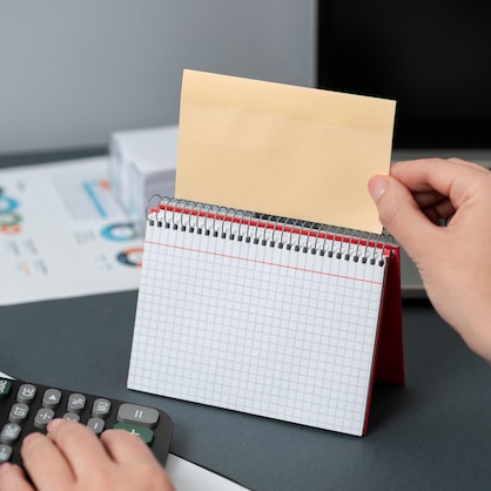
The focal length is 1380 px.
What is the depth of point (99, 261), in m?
0.964
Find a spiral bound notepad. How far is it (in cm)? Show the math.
Pixel: (266, 316)
Endpoints: (141, 286), (399, 347)
Span in the image = sqrt((399 - 141)**2 + (347 - 286)**2) = 265 px
Physical span ~ 15.2 cm
Distance from the camera = focal length * physical span / span in the image = 1380 * 15.2 / 265 = 79.2 cm
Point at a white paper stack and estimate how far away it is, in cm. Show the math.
Pixel: (142, 167)
Endpoints: (129, 217), (153, 128)
Span in the image = sqrt((153 - 129)**2 + (217 - 128)**2) = 92 px
Physical span ~ 6.7 cm
Distance from the camera = focal length * physical span / span in the image = 1380 * 6.7 / 92 = 100.5 cm
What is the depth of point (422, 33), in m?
0.959
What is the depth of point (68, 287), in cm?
92.6
